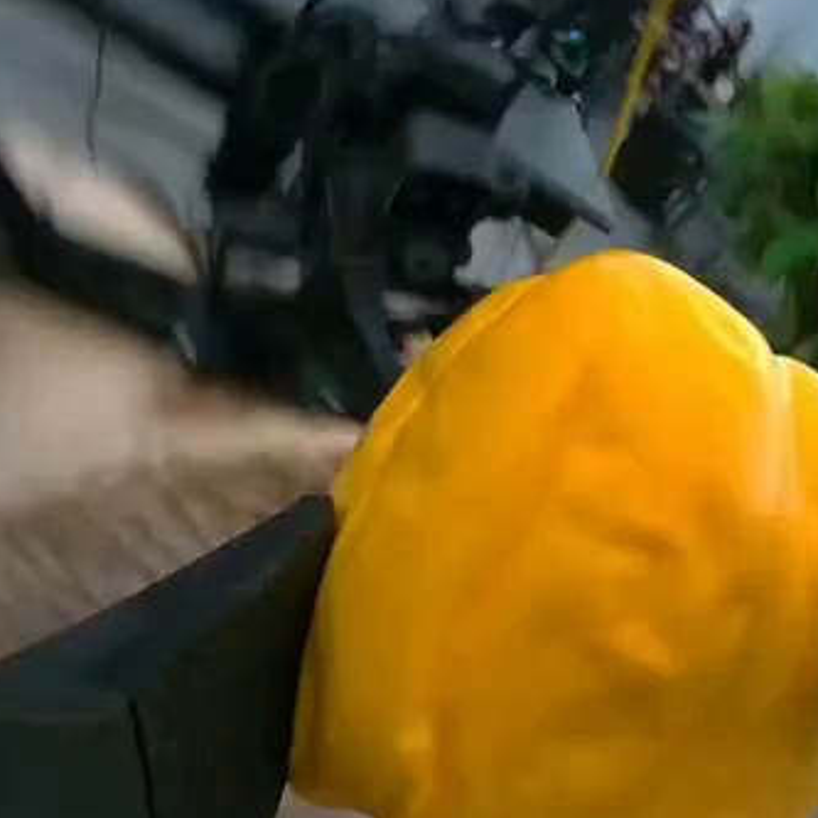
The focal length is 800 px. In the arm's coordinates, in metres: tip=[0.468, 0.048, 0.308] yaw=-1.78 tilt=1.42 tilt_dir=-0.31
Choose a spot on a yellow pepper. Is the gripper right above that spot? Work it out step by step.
Yellow pepper: pixel (593, 544)
Going straight down, the gripper lands at: (602, 523)
Offset right in the picture ≈ -0.011 m
Offset up in the picture ≈ -0.020 m
Picture right, in the arm's axes = (cos(yaw), sin(yaw)) = (cos(-1.78), sin(-1.78)) = (-0.208, -0.978)
Picture up, in the arm's axes = (-sin(yaw), cos(yaw)) = (0.978, -0.208)
Move = offset right * picture right + offset up * picture up = -0.011 * (-0.208, -0.978) + (-0.020) * (0.978, -0.208) = (-0.017, 0.015) m
Goal = tip + move = (0.468, 0.048) + (-0.017, 0.015) = (0.451, 0.063) m
Distance to move = sqrt((-0.017)^2 + 0.015^2) = 0.023 m
Lined up (within 0.02 m)? 0.023 >= 0.02, so no
